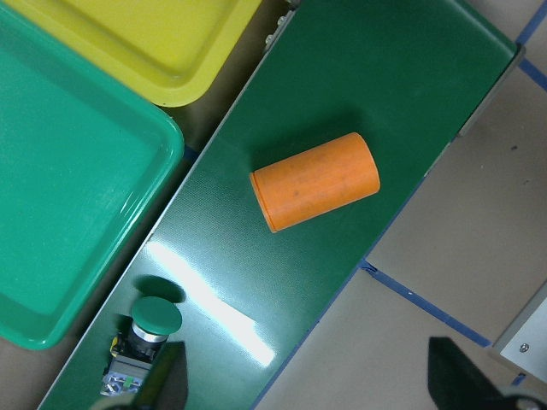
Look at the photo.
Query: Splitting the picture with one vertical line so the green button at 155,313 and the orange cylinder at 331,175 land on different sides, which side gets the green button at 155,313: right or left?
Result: left
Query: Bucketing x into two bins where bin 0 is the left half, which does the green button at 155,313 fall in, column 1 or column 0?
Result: column 0
